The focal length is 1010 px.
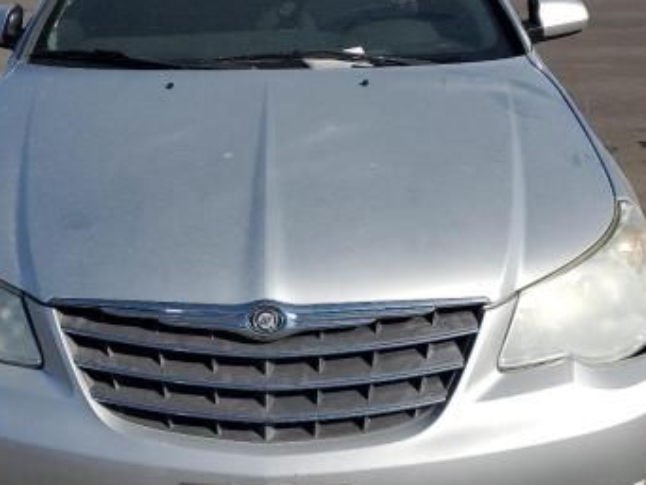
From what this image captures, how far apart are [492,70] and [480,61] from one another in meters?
0.11

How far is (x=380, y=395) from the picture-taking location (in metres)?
2.08

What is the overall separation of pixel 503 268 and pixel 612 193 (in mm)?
507

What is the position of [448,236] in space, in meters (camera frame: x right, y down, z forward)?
(0.27, -0.01, 2.23)

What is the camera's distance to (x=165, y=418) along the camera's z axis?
6.76 feet

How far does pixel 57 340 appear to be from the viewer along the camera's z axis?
2.09 meters

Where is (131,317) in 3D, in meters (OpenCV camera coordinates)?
(-0.40, 0.16, 2.08)

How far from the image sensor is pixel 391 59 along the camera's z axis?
3.31 m

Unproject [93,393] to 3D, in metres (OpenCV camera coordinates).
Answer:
(-0.48, 0.31, 2.07)

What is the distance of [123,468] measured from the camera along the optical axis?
2.00 meters

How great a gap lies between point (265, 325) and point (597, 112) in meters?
5.88

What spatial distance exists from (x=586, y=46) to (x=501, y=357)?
8.85m

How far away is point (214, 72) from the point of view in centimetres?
316

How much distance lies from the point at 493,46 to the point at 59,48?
1.47 m

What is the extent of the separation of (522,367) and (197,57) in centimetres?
166

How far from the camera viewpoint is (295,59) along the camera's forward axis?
3.28 m

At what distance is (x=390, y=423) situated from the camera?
81.5 inches

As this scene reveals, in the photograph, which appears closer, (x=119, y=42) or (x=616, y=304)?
(x=616, y=304)

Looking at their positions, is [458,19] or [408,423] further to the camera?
[458,19]

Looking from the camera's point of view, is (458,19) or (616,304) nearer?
(616,304)

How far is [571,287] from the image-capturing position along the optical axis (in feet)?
7.36
